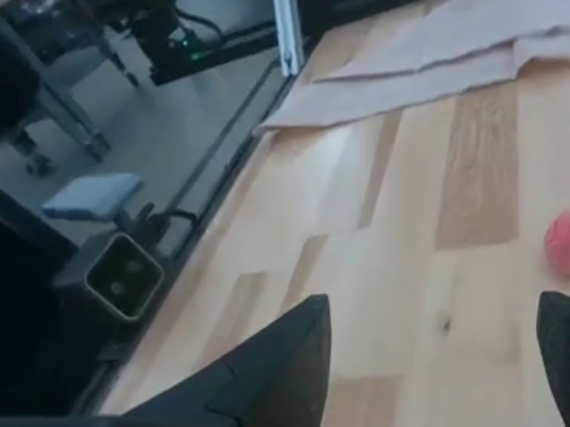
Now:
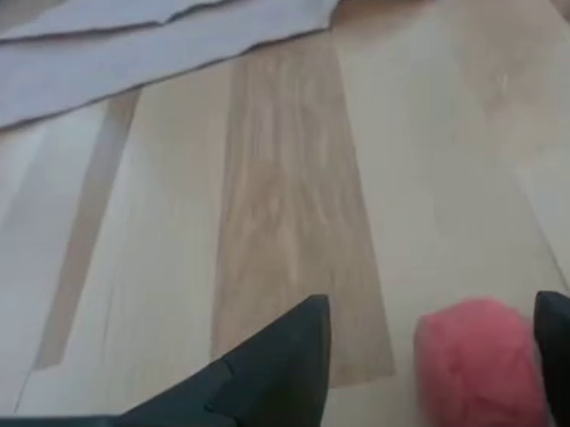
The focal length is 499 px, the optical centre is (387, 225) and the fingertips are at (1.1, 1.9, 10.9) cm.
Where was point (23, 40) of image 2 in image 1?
[340, 78]
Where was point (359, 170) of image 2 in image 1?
[518, 159]
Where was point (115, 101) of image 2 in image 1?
[389, 115]
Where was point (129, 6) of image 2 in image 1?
[397, 59]
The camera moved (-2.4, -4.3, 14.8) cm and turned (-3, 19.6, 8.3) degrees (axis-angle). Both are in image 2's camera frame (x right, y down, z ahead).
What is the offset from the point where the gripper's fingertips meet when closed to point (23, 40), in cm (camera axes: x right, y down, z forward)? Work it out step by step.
Match in image 1: (340, 78)
Lens distortion: small
Without the rotation = (340, 78) rotated by (3, -19.6, -8.3) degrees = (126, 54)
Parallax in x = 126 - 23 = 103 px
Pixels from centre = 126 - 387 = -261 px
Depth = (focal length · move right - pixels from centre · move ahead) / parallax = (499 · (-2.4) - (-261) · 14.8) / 103 = (-1197.6 - (-3862.8)) / 103 = 2665.2 / 103 = 25.9 cm
Right of the camera ≈ -19.2 cm
Down from the camera ≈ -9.7 cm
Offset = (right, down, depth) - fingertips = (-19.2, -9.7, 25.9) - (1.1, 1.9, 10.9) = (-20.3, -11.6, 15.0) cm
Between the fingers? no
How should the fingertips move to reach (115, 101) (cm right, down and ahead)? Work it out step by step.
Match in image 1: (389, 115)
Lens distortion: small
Without the rotation = (389, 115) rotated by (3, -19.6, -8.3) degrees = (191, 93)
Parallax in x = 191 - 115 = 76 px
Pixels from centre = 191 - 387 = -196 px
Depth = (focal length · move right - pixels from centre · move ahead) / parallax = (499 · (-2.4) - (-196) · 14.8) / 76 = (-1197.6 - (-2900.8)) / 76 = 1703.2 / 76 = 22.4 cm
Right of the camera = (x - centre x) · depth / focal length = (115 - 387) · 22.4 / 499 = -12.2 cm
Down from the camera = (y - centre y) · depth / focal length = (101 - 225) · 22.4 / 499 = -5.6 cm
Offset = (right, down, depth) - fingertips = (-12.2, -5.6, 22.4) - (1.1, 1.9, 10.9) = (-13.3, -7.5, 11.5) cm
Between the fingers? no
